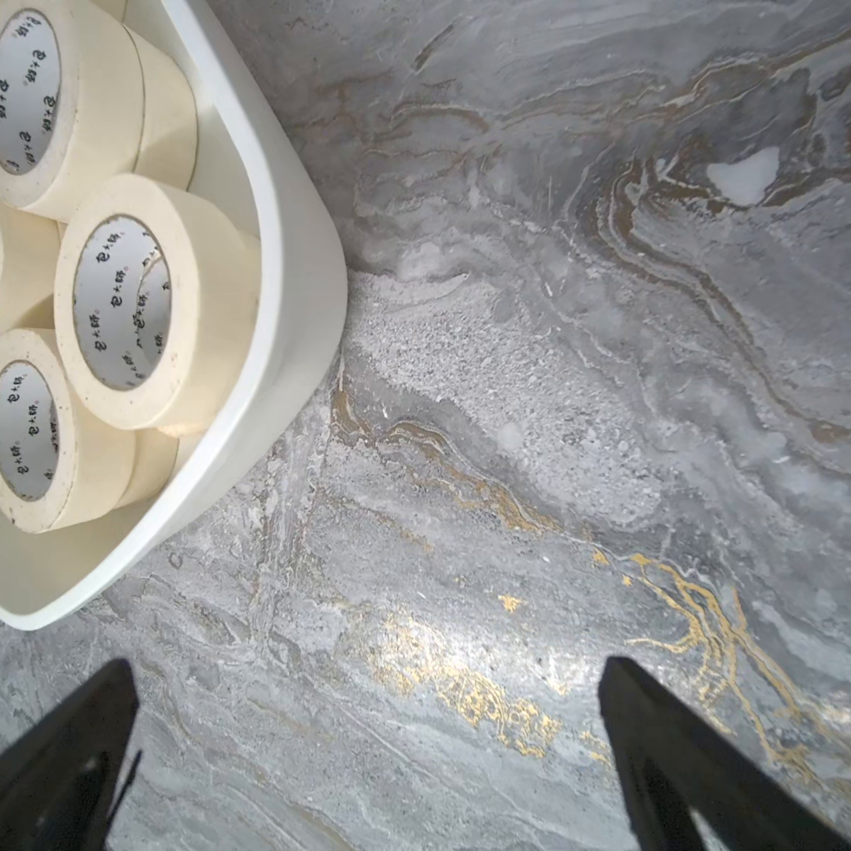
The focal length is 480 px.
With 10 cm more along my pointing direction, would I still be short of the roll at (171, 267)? yes
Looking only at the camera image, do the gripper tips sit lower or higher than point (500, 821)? higher
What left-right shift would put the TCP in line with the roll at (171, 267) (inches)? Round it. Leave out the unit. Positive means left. +4
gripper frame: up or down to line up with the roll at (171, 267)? up
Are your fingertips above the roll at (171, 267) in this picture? no
